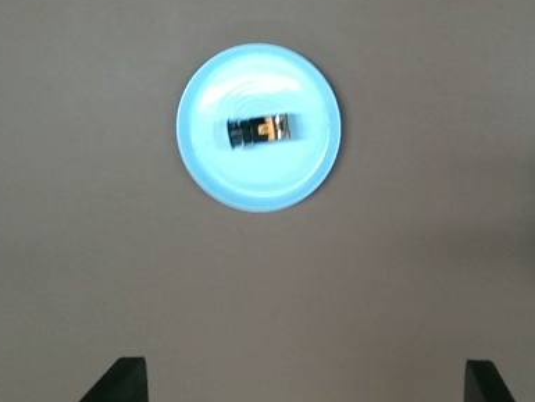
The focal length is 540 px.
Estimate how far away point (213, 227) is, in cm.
63.5
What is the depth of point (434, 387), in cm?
65.1
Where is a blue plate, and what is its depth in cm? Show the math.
Location: (250, 81)
Opposite edges: (258, 45), (258, 210)
Span in pixels = 210 - 45 = 165 px
Physical span ≈ 18.5 cm
Depth = focal length · physical span / span in pixels = 540 · 18.5 / 165 = 60.5 cm
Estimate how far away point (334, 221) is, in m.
0.63
